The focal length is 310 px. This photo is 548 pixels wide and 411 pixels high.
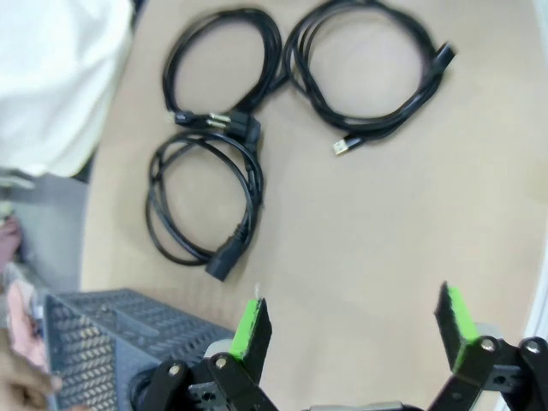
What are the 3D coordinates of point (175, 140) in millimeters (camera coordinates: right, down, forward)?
(-117, -82, 345)

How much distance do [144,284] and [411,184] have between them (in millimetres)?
343

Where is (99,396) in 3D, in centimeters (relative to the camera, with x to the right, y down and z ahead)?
(-26.5, 28.2, 35.6)

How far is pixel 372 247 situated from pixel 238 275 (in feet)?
0.479

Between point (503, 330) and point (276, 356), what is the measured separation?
245 mm

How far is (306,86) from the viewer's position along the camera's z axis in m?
0.304

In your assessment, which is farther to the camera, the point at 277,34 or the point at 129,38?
the point at 129,38

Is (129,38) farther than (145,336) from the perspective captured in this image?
Yes

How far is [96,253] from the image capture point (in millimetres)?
416

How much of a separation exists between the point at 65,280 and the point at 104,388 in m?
1.838

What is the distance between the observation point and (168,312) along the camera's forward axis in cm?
33.9

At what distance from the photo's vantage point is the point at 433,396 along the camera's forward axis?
256mm

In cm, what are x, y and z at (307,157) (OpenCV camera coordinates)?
(3.4, -5.5, 31.4)

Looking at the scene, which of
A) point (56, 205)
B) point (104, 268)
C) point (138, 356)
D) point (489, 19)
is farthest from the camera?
point (56, 205)

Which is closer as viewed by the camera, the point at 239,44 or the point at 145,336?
the point at 145,336

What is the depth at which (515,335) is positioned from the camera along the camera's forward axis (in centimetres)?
23.1

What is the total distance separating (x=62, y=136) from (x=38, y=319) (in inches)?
83.69

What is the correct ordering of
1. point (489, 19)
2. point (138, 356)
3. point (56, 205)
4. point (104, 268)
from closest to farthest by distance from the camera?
point (489, 19), point (138, 356), point (104, 268), point (56, 205)

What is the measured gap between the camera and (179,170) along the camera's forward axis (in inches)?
14.41

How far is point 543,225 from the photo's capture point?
229 mm

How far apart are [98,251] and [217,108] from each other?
27.7cm

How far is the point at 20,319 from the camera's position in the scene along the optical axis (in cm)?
154.1

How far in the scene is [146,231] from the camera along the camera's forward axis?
0.379m
